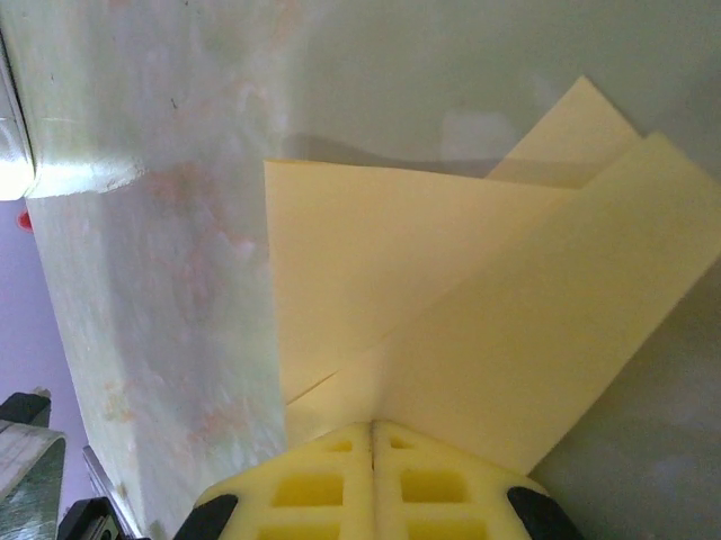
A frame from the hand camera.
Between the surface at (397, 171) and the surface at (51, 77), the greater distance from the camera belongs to the surface at (51, 77).
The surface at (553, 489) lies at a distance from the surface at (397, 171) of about 5.6 centimeters.
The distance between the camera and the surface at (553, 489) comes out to 6.7 centimeters.
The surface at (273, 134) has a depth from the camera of 10.2 centimeters.
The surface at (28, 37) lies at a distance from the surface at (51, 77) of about 5.2 centimeters.
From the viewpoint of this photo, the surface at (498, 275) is 6.5 centimeters away.
